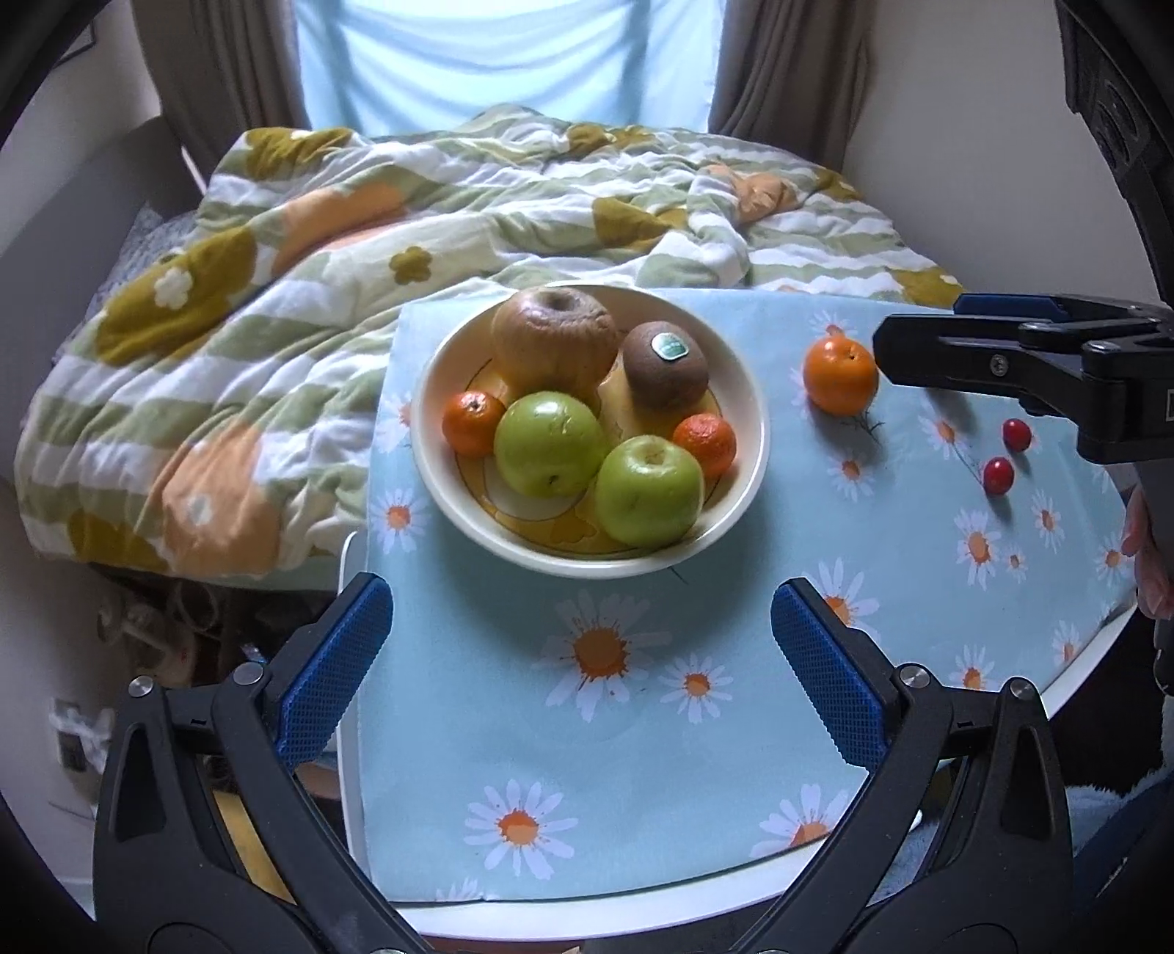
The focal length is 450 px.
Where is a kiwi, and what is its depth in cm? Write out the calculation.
Location: (666, 369)
Endpoints: (625, 372), (705, 359)
Apparent span = √((705 − 625)² + (372 − 359)²) = 81 px
Physical span ≈ 4.8 cm
Depth = focal length × physical span / apparent span = 450 × 4.8 / 81 = 26.7 cm
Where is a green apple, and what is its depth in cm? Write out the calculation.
Location: (650, 485)
Endpoints: (623, 543), (673, 444)
Apparent span = √((673 − 623)² + (543 − 444)²) = 111 px
Physical span ≈ 5.2 cm
Depth = focal length × physical span / apparent span = 450 × 5.2 / 111 = 21.1 cm
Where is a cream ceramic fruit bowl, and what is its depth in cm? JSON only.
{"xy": [552, 538], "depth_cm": 22.8}
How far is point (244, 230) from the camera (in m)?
0.526
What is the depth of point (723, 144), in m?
1.004
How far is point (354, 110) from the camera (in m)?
0.995
